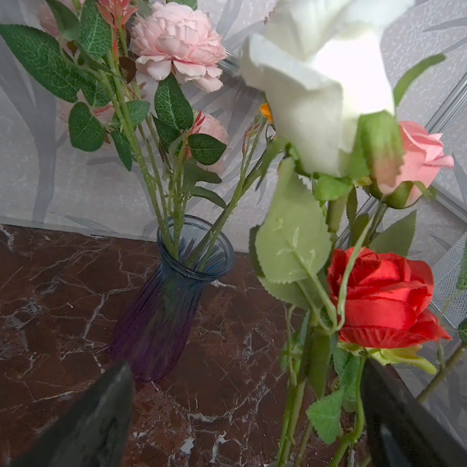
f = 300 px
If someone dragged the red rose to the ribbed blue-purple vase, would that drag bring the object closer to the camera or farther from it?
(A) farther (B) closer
(A)
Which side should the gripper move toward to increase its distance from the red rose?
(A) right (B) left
(B)
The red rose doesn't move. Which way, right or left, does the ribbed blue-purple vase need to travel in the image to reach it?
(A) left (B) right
(B)
